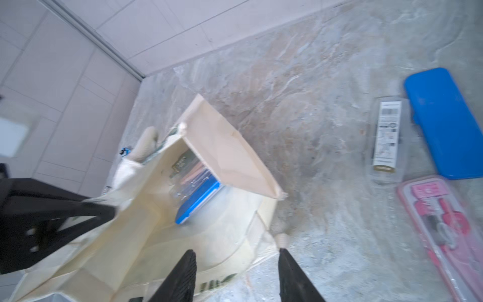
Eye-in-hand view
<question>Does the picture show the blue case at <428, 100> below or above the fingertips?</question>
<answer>Above</answer>
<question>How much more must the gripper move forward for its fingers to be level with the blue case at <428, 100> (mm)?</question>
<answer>Approximately 211 millimeters</answer>
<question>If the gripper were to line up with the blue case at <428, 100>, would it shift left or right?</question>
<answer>Right</answer>
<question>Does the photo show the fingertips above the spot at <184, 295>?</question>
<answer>Yes</answer>
